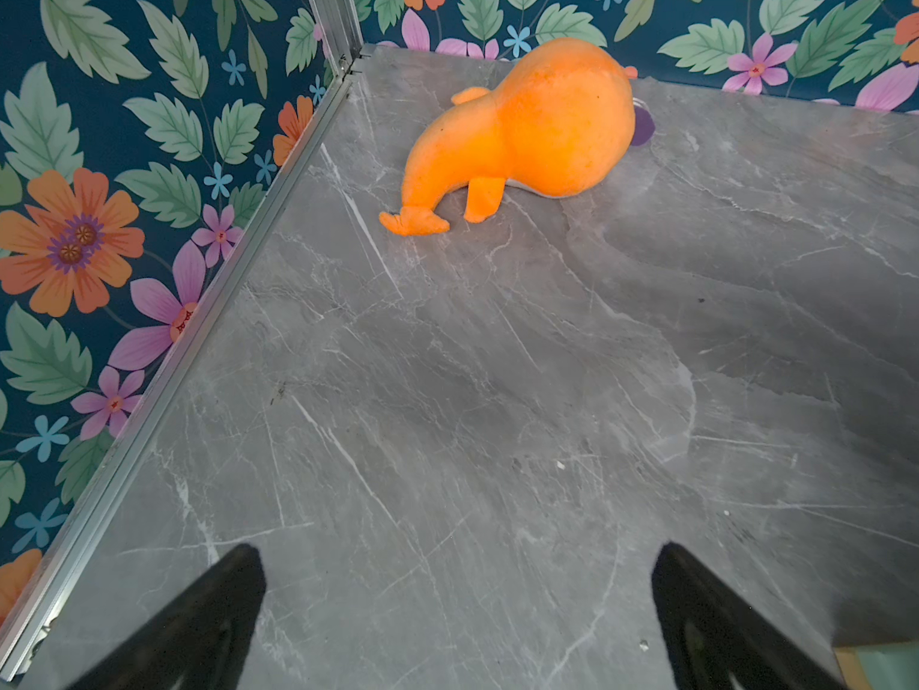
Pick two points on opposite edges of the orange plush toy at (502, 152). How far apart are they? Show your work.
Real size: about 22.5 cm
Edge pixels: (381, 222), (628, 81)
Size in pixels = sqrt((628 - 381)^2 + (222 - 81)^2) = 284 px
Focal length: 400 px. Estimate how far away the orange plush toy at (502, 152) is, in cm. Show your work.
Depth = focal length * real size / size in pixels = 400 * 22.5 / 284 = 31.7 cm
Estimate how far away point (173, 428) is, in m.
0.309
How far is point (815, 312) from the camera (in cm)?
31.5
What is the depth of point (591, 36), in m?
0.434
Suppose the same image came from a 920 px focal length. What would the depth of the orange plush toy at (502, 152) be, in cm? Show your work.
Depth = focal length * real size / size in pixels = 920 * 22.5 / 284 = 72.9 cm
